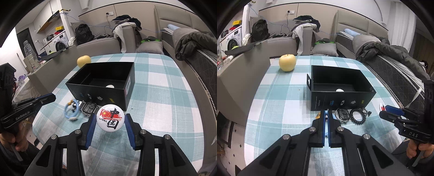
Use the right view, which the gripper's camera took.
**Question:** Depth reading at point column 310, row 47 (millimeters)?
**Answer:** Approx. 1206 mm.

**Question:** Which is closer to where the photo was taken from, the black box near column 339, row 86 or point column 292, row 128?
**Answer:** Point column 292, row 128.

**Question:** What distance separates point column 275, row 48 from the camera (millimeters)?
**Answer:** Approx. 1027 mm.

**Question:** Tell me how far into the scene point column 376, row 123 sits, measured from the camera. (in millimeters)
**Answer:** Approx. 210 mm.

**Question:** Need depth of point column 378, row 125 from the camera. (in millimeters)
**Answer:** Approx. 206 mm.

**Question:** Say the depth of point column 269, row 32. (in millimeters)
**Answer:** Approx. 1097 mm.

